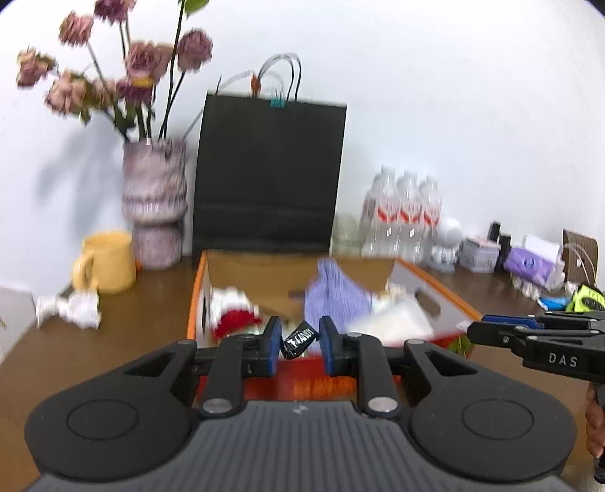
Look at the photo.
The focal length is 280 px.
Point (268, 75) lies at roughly 50.7 centimetres from the camera.
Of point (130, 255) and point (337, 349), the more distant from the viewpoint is point (130, 255).
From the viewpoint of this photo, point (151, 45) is 27.6 centimetres away.
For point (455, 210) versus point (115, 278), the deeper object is point (455, 210).
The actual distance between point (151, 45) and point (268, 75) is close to 28.4 centimetres.
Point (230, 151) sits 45.4 centimetres from the camera.
